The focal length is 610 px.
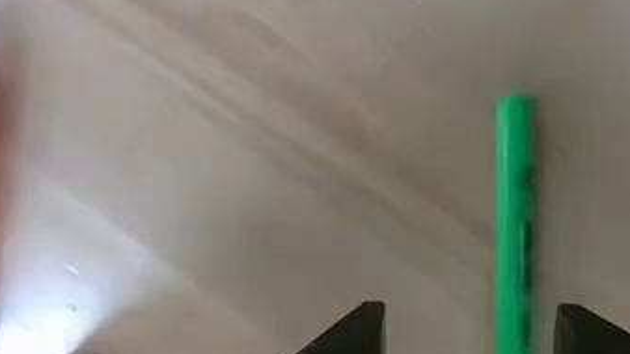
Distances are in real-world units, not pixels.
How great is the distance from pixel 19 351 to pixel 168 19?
127 millimetres

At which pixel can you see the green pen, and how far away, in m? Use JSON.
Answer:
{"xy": [513, 308], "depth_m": 0.149}

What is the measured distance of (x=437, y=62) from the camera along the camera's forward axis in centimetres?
14.5

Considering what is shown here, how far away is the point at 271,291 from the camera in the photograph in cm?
17.7

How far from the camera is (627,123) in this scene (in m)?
0.131

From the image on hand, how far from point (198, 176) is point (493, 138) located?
0.082m

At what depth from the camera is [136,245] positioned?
19.0 cm

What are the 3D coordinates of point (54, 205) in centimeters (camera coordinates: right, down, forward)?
(-7.6, 0.9, 19.7)

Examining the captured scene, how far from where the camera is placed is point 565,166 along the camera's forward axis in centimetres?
13.9

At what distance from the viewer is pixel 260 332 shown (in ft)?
0.597

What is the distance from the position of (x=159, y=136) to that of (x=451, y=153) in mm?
82

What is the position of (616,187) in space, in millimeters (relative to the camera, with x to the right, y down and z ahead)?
(72, 2, 135)

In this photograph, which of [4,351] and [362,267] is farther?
[4,351]

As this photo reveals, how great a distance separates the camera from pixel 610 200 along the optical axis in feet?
0.447

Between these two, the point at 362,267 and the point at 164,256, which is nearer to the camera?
the point at 362,267

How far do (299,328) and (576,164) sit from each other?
91mm

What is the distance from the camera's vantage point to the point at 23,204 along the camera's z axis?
0.201 m

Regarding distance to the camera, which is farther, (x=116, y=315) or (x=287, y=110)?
(x=116, y=315)
